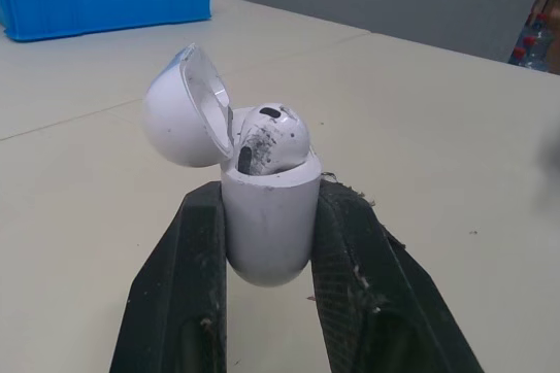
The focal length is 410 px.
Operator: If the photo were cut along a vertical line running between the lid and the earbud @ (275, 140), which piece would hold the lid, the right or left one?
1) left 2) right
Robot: 1)
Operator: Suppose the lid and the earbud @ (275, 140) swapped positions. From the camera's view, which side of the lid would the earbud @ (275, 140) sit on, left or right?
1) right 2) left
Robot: 2)
